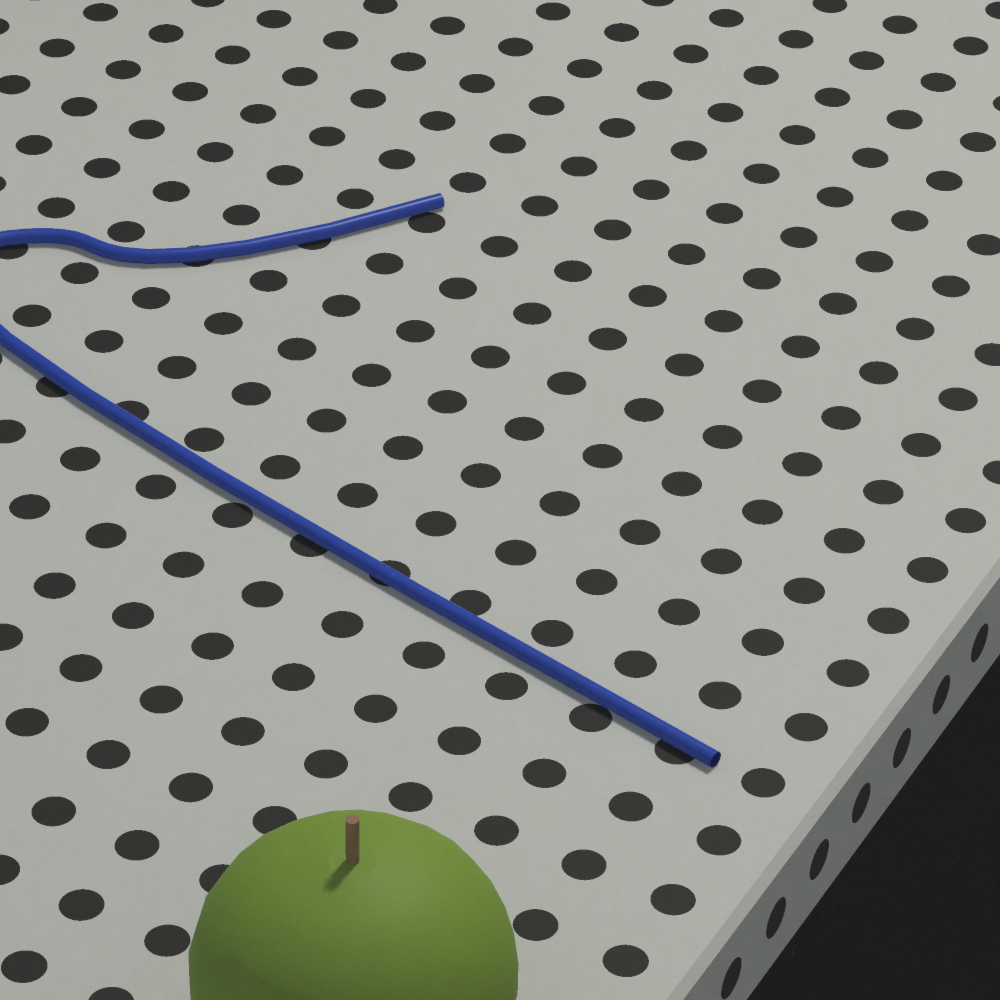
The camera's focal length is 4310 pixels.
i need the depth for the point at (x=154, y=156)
It's roughly 106.3 centimetres from the lens.
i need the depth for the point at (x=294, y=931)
It's roughly 77.3 centimetres from the lens.
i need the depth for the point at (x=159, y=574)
It's roughly 93.5 centimetres from the lens.
